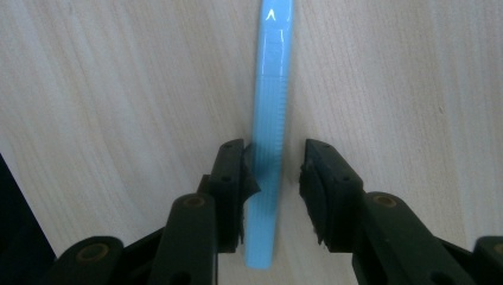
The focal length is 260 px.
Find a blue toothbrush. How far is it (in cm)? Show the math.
Location: (277, 13)
Edges: (252, 132), (282, 134)
Size in the image = sqrt((282 - 252)^2 + (134 - 132)^2) = 30 px
Real size: about 1.2 cm
Distance from the camera = focal length * real size / size in the image = 260 * 1.2 / 30 = 10.4 cm
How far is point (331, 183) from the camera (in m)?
0.071
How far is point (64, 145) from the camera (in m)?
0.115
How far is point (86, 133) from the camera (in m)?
0.113
